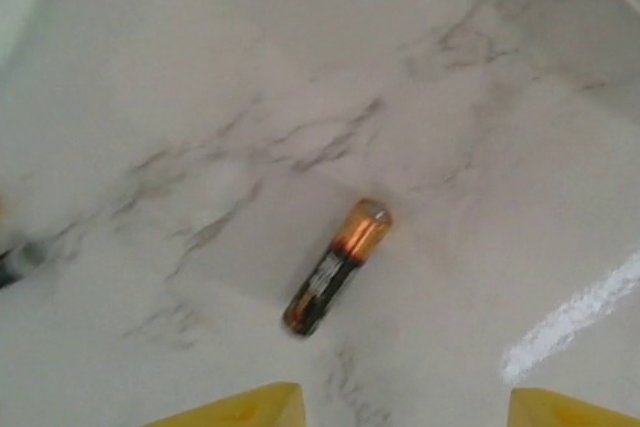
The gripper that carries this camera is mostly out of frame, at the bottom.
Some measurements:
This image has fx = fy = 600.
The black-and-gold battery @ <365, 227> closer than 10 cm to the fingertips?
Yes.
